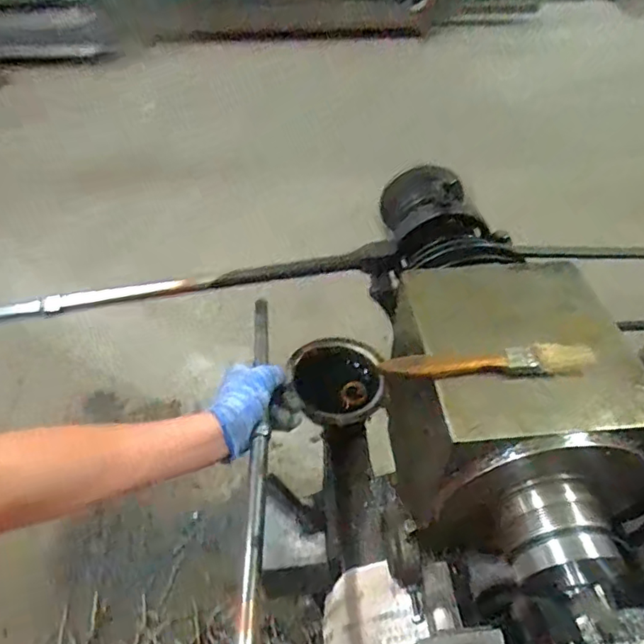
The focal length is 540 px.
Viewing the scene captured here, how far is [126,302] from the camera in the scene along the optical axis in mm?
601

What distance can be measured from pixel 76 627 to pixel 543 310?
1.245 metres

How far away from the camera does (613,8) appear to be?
0.596 m

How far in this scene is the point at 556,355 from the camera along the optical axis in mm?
375

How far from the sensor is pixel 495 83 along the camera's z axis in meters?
0.621

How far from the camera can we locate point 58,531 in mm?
1277

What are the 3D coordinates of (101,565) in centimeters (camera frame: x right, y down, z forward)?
(-51.3, 56.7, 127.3)

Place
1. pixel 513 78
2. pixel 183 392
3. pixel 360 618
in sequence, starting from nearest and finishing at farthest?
pixel 360 618 → pixel 513 78 → pixel 183 392

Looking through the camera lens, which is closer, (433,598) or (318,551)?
(433,598)

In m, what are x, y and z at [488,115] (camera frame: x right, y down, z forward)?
(0.205, -0.254, 0.655)

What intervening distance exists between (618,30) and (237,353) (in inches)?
23.61

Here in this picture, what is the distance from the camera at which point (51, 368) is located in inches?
26.00

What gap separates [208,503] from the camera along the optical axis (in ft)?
4.550

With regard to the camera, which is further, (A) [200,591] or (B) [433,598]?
(A) [200,591]

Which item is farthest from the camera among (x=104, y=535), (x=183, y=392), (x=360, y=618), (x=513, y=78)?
(x=104, y=535)

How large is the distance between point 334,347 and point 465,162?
30.1cm

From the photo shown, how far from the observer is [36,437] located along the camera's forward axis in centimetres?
42.0

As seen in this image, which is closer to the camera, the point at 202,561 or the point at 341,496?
the point at 341,496

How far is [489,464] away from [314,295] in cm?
34.3

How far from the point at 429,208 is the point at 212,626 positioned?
1054 mm

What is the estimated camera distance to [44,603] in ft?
3.992

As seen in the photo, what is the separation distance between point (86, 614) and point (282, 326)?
0.962 m

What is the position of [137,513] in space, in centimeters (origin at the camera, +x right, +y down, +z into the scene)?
(-45.6, 47.2, 134.6)
